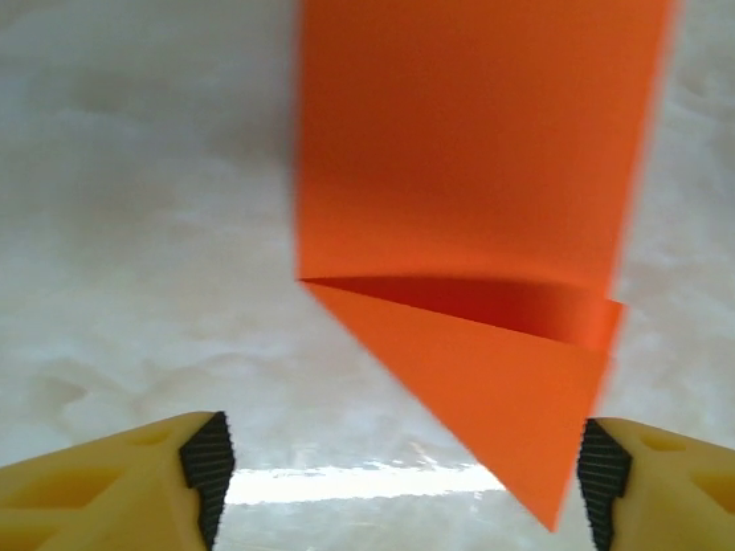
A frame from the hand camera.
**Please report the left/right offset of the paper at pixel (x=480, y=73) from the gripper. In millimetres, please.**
right by 23

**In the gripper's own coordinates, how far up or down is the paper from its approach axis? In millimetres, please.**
up by 50

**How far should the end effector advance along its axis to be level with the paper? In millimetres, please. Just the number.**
104

